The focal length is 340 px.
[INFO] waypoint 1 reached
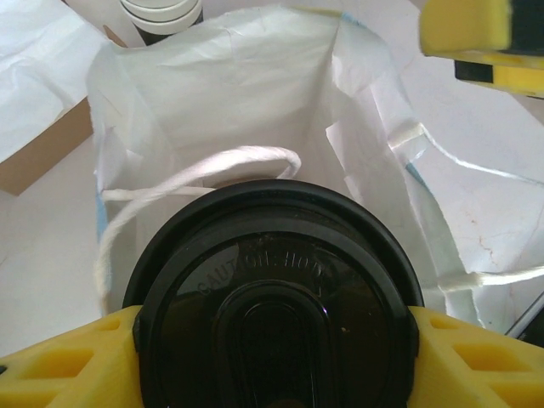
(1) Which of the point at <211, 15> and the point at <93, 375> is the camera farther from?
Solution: The point at <211, 15>
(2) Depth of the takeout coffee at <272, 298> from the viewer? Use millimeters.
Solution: 81 mm
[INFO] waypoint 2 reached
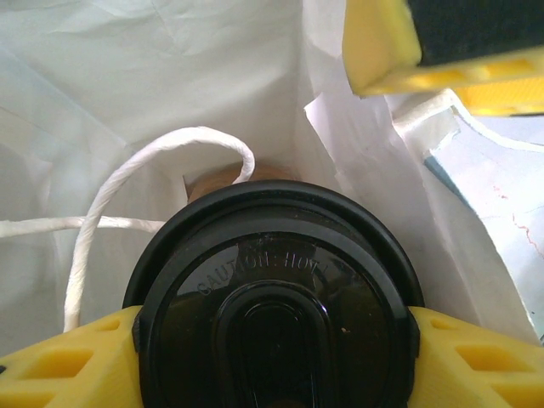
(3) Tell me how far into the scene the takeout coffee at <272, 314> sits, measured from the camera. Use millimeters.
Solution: 82 mm
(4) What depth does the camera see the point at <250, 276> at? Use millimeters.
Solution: 82 mm
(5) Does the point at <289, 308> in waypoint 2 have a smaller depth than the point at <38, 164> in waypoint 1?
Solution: Yep
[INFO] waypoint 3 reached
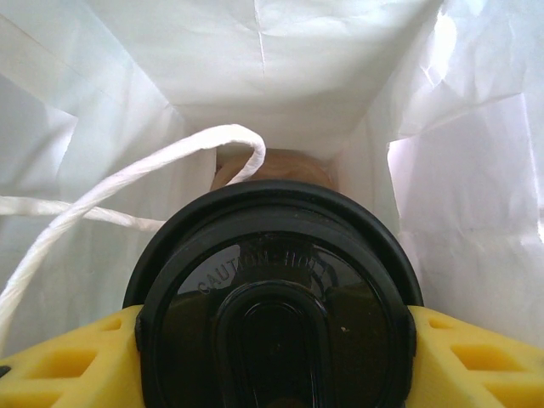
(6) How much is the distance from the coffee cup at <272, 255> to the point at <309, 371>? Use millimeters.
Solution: 29 mm
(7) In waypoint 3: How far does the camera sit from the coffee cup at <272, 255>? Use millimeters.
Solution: 81 mm
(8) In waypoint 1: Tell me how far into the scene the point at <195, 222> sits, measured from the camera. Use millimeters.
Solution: 95 mm
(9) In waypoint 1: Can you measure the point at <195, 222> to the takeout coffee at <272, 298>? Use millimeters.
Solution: 31 mm
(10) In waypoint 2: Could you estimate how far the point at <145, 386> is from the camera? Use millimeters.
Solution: 80 mm
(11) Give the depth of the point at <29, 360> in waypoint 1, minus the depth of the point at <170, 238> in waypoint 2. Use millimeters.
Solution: -30 mm
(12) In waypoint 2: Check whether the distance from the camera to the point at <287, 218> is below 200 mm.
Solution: Yep
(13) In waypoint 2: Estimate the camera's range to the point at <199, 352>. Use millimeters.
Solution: 81 mm
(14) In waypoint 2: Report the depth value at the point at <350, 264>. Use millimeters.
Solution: 83 mm
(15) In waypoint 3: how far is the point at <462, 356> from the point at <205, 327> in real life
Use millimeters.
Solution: 56 mm
